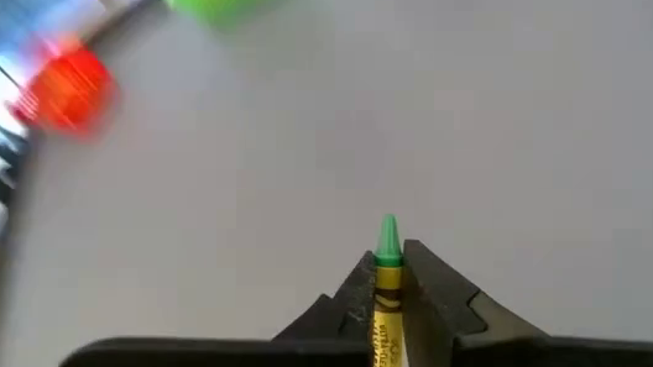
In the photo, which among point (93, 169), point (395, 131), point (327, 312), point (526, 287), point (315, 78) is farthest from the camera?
point (93, 169)

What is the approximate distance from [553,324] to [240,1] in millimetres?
459

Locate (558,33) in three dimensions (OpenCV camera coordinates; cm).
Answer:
(16.2, -10.4, 27.6)

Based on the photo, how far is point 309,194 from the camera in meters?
0.319

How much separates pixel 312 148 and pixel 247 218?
0.080 meters

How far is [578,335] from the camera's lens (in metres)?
0.198

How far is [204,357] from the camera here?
0.117 feet

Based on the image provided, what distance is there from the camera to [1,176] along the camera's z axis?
576 mm

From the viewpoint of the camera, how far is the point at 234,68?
1.440ft

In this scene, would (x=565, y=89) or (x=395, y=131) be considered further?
(x=395, y=131)

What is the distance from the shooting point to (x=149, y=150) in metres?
0.451

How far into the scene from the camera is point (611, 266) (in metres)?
0.204

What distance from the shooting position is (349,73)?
355 mm

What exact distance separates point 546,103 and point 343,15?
21.4cm

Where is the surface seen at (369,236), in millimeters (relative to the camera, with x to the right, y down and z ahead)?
(30, 37, 278)

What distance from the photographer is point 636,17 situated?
0.835ft

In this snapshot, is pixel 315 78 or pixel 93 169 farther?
pixel 93 169

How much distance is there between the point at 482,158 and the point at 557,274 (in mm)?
86

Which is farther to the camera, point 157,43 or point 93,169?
point 157,43

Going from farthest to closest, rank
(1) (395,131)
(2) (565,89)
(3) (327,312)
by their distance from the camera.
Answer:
(1) (395,131) → (2) (565,89) → (3) (327,312)

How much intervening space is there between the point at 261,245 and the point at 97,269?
0.667 ft

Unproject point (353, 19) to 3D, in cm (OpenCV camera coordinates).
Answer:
(2.5, -15.5, 38.2)

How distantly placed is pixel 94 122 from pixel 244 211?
32.2 centimetres
